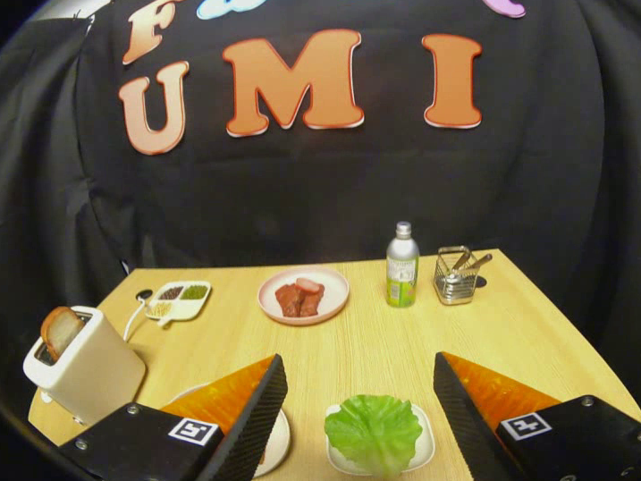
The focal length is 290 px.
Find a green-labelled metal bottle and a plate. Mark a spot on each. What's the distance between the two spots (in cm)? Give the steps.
Green-labelled metal bottle: at (400, 248), depth ~ 54.6 cm
Plate: at (317, 274), depth ~ 75.7 cm
Offset across the image ~ 20.5 cm
Depth offset = 75.7 - 54.6 = 21.1 cm
Total distance = sqrt(offset across the image**2 + depth offset**2) = sqrt(20.5**2 + 21.1**2) = 29.4 cm
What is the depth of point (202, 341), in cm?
51.2
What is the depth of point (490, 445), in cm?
6.2
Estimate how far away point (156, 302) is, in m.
0.609
